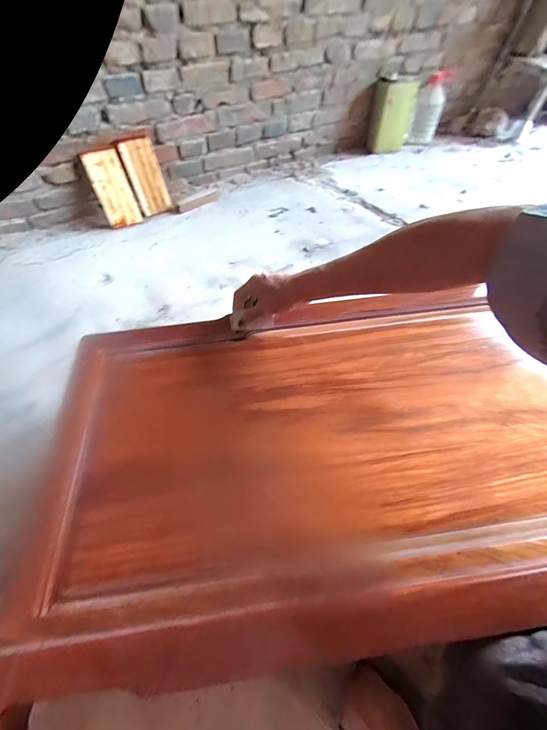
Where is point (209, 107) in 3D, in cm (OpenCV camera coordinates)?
(-28.3, -113.8, 130.1)

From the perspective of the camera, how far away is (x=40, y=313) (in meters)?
0.914

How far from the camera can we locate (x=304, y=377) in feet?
1.534

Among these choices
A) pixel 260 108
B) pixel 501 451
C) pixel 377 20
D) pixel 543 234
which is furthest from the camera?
pixel 377 20

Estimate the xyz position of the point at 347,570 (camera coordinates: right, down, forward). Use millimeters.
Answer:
(81, 226, 323)

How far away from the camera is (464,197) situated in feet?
4.146

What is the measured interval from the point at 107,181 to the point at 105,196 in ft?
0.188

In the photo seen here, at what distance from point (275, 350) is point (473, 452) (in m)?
0.319

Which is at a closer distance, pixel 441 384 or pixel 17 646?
pixel 17 646

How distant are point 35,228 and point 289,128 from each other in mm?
1323

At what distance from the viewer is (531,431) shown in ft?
1.348

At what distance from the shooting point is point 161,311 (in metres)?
0.917

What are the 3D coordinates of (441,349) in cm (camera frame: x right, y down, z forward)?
(27.8, -2.5, 48.7)

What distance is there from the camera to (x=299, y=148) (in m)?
1.623

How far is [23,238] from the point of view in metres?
1.218

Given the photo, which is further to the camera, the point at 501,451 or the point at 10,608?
the point at 501,451

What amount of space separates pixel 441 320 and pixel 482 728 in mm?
491

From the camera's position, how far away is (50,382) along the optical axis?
74.9cm

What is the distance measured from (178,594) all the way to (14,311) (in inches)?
40.29

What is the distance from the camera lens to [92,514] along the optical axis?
0.358m

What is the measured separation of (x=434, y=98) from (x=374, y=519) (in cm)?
278.2

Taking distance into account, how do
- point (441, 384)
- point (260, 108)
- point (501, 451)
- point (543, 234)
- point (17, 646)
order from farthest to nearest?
1. point (260, 108)
2. point (441, 384)
3. point (501, 451)
4. point (17, 646)
5. point (543, 234)

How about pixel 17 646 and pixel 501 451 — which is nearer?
pixel 17 646
